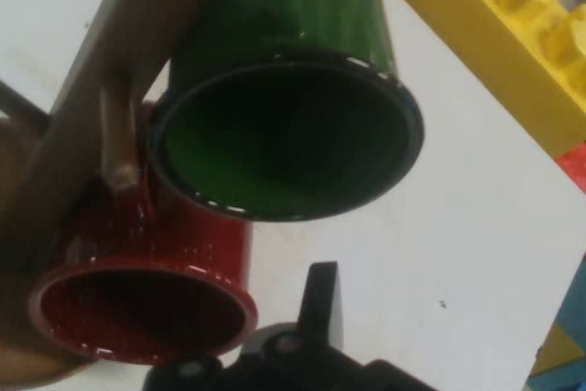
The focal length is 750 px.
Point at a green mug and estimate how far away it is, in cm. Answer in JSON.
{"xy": [284, 119], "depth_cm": 28.8}
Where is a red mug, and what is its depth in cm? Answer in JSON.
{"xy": [144, 286], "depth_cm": 39.3}
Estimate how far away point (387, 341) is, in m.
0.511
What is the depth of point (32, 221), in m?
0.338
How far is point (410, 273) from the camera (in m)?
0.549
